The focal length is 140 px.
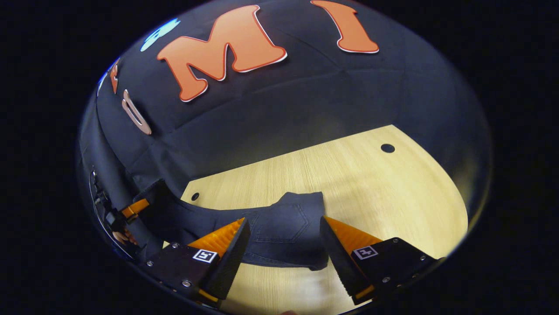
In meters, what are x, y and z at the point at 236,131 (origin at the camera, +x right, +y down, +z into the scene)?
(-0.157, -0.119, 0.479)

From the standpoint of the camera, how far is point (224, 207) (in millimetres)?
467

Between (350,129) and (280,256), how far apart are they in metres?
0.519

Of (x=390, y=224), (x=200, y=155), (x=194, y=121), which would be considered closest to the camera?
(x=390, y=224)

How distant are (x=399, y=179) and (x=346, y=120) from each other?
0.969 ft

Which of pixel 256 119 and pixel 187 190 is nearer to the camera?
pixel 256 119

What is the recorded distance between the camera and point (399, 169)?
0.307 meters

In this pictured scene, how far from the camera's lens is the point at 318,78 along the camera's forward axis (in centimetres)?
33.3

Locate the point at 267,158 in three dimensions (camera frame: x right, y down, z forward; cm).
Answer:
(-5.3, -1.3, 58.7)

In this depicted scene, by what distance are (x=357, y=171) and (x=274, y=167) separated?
0.997 ft

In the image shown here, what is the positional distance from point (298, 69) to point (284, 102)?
0.424ft

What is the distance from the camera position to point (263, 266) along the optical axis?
23.3cm

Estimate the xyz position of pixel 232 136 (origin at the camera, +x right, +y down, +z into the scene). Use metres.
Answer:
(-0.181, -0.103, 0.495)

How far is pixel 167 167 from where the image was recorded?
61.4 centimetres

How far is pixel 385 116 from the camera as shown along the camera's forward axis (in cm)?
41.6

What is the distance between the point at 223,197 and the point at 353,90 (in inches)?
25.63

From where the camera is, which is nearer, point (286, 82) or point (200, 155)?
point (286, 82)

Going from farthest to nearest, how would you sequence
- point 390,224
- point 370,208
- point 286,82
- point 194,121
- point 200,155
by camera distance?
point 200,155
point 194,121
point 286,82
point 370,208
point 390,224

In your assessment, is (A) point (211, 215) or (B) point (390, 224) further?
(A) point (211, 215)

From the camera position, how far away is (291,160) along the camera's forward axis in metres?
0.542

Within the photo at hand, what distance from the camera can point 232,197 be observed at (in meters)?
0.494

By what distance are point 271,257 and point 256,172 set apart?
38.3 cm

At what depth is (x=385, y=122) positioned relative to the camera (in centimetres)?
44.0
